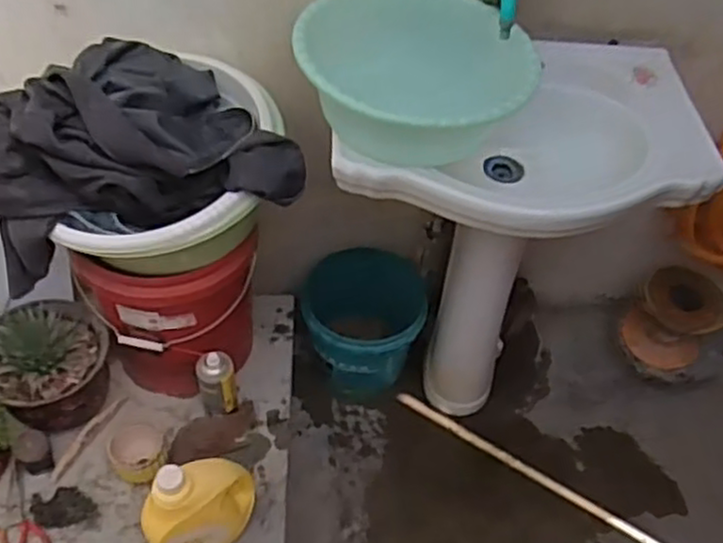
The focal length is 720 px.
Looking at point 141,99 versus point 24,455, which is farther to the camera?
point 24,455

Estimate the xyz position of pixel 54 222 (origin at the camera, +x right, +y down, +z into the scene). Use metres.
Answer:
(-0.435, -0.069, 1.039)

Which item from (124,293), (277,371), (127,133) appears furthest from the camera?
(277,371)

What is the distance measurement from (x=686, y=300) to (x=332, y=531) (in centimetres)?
91.0

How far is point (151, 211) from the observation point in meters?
1.035

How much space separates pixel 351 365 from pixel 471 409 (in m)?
0.312

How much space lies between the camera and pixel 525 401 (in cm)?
168.4

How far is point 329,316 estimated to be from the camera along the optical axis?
1.775 meters

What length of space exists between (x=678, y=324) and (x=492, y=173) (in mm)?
627

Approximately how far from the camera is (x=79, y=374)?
127.1 cm

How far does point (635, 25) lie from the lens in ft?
4.107

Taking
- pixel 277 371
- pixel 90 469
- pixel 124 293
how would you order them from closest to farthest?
pixel 124 293 → pixel 90 469 → pixel 277 371

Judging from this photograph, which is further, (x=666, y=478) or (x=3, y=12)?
(x=666, y=478)

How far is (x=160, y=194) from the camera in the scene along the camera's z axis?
1056 mm

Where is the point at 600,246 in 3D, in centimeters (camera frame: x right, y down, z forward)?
(52.6, -5.4, 156.4)

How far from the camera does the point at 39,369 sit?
1.210 m

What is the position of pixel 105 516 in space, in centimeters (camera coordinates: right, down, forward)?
(-46.0, 44.1, 129.4)

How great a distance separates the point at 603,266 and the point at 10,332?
120.1cm

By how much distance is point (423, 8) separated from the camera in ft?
3.682

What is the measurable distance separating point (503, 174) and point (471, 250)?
16.4cm

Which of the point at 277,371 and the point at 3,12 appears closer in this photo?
the point at 3,12

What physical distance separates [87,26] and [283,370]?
742 millimetres

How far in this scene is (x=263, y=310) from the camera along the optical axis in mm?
1599
